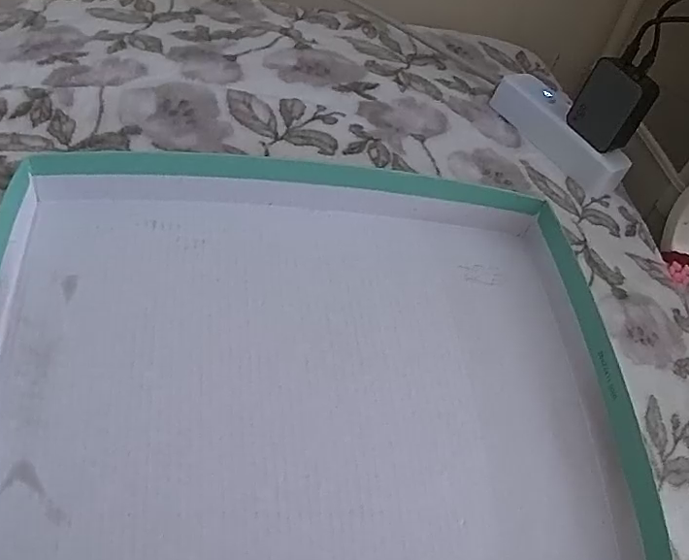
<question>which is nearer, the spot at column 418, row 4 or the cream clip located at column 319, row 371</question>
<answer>No cream clip in view.</answer>
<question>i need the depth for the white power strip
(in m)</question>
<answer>0.437</answer>
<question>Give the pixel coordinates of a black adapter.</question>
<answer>column 611, row 101</answer>
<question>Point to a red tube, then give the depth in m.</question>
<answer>No red tube visible.</answer>
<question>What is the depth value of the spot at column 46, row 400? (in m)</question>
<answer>0.222</answer>
